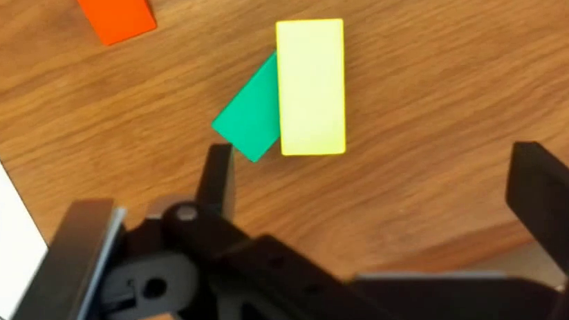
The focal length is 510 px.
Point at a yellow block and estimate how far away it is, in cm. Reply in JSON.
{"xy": [299, 130], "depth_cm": 23.0}
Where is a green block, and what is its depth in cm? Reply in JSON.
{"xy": [247, 121], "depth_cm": 24.3}
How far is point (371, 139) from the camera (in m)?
0.273
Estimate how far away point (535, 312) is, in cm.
8.4
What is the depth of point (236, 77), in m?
0.270
